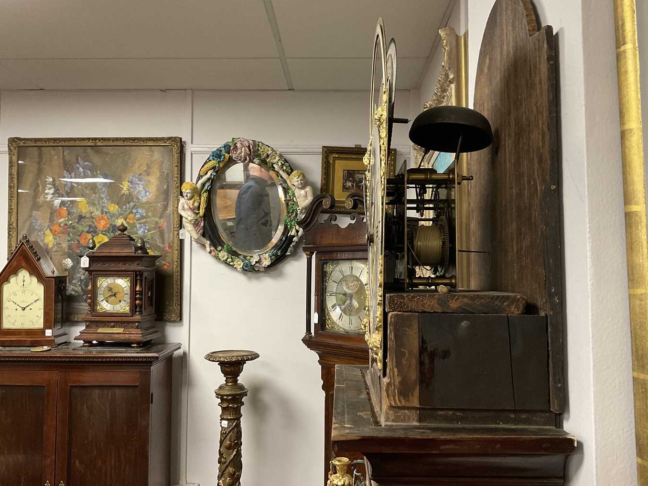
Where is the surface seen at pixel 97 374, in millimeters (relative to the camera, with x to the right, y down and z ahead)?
(-1151, 669, 2981)

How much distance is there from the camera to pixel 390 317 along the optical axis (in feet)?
2.89

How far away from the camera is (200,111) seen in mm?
3508

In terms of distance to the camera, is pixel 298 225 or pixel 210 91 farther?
pixel 210 91

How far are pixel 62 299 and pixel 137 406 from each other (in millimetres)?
845

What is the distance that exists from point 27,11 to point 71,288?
1.63 meters

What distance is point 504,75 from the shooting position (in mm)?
1083

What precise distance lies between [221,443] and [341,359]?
95 cm

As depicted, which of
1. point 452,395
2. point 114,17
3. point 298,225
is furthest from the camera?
point 298,225

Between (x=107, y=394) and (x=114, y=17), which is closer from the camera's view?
(x=114, y=17)

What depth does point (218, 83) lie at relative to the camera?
337cm

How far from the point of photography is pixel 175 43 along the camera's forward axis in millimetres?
2744

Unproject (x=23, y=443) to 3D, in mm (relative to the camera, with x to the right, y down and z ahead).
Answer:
(-1522, 1015, 2986)

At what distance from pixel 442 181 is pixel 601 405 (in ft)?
1.49

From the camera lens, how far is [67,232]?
3476mm

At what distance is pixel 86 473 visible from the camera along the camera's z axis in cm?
294

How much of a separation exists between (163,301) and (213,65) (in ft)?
4.51

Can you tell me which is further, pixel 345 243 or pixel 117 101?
pixel 117 101

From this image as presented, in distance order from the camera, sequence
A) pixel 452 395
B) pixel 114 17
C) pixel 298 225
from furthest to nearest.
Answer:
pixel 298 225, pixel 114 17, pixel 452 395

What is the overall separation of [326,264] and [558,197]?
5.94 ft

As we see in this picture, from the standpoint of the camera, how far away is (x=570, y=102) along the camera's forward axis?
33.3 inches

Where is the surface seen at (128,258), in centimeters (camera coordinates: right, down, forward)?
(-105, 8, 315)

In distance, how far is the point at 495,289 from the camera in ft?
3.68
